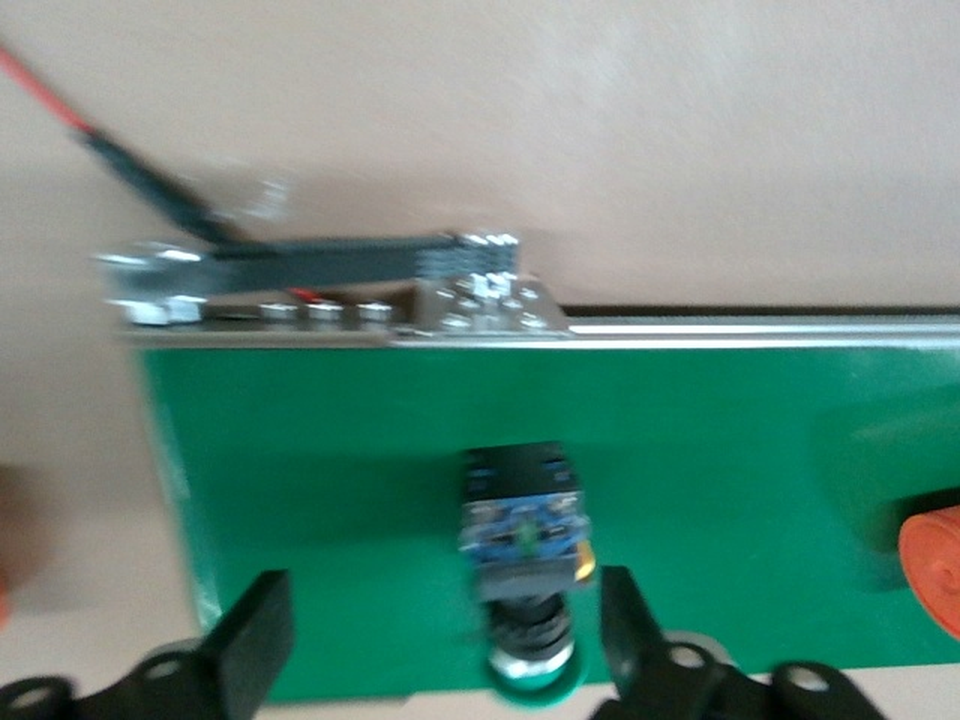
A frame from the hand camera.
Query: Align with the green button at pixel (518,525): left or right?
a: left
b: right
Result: b
